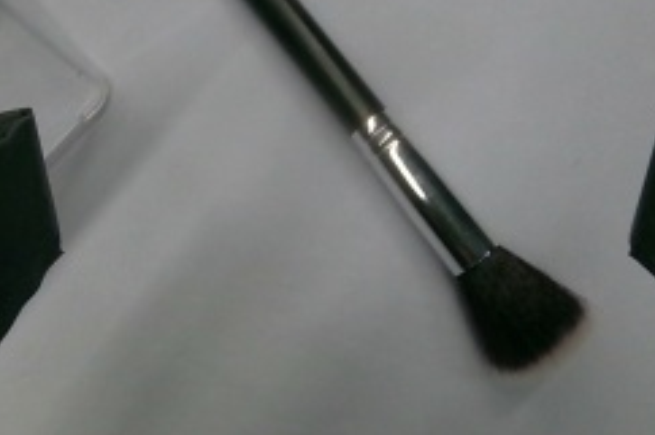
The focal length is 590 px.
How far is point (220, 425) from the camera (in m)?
0.150
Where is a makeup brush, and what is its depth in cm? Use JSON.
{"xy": [523, 312], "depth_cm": 15.5}
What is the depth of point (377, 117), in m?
0.164
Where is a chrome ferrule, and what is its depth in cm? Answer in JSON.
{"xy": [447, 228], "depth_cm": 15.6}
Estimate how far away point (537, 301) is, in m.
0.155
